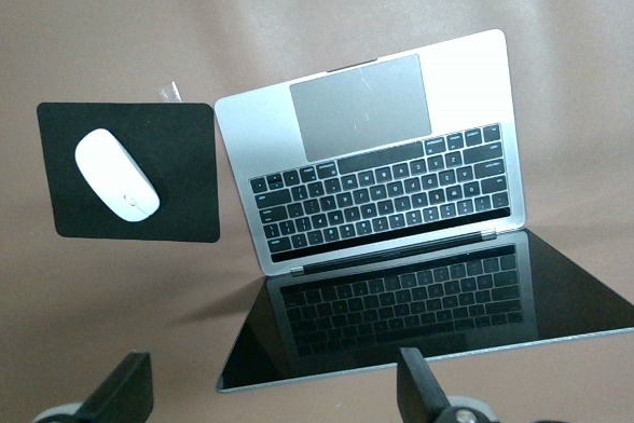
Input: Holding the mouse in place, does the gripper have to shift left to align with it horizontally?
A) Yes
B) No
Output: A
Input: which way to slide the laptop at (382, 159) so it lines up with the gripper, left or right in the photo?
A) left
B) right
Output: A
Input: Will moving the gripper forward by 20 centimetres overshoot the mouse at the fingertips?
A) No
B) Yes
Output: A
